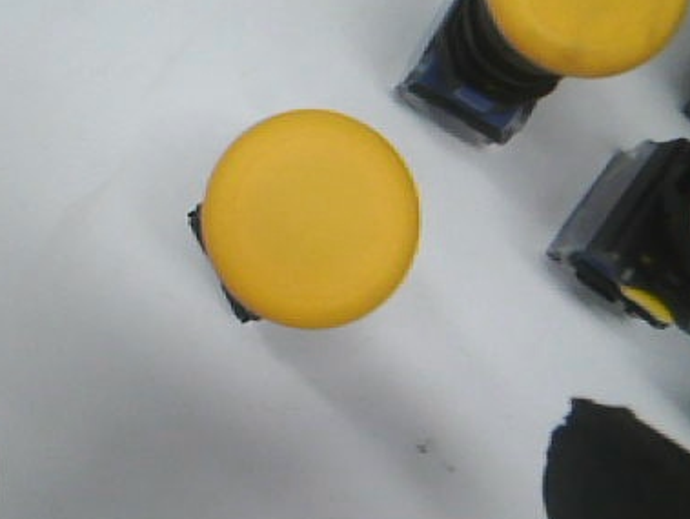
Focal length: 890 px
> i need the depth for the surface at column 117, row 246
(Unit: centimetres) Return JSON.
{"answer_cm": 21.9}
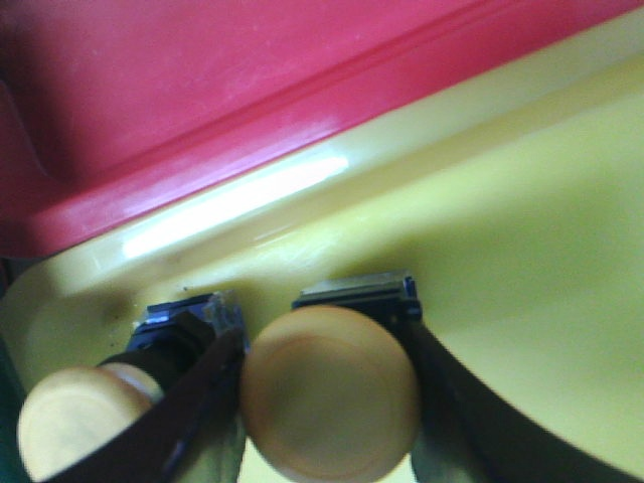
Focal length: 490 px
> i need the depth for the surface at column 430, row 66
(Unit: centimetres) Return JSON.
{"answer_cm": 14.5}
